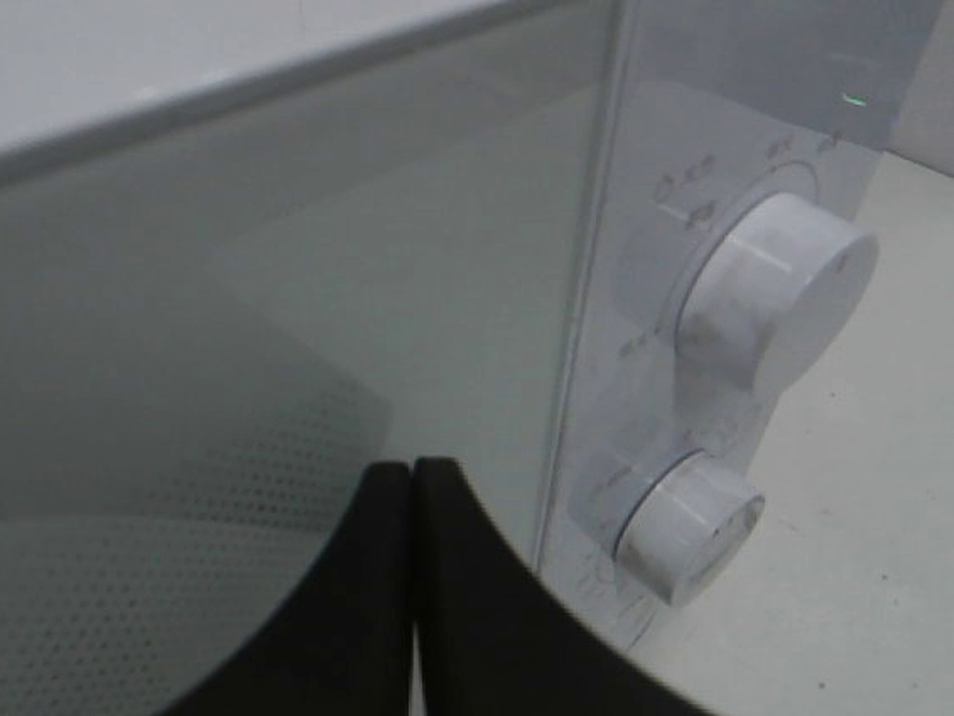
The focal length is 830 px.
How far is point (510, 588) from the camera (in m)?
0.084
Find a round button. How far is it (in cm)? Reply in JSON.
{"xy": [779, 287], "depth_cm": 14.4}
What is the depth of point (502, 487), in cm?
16.0
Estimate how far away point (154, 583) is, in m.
0.111
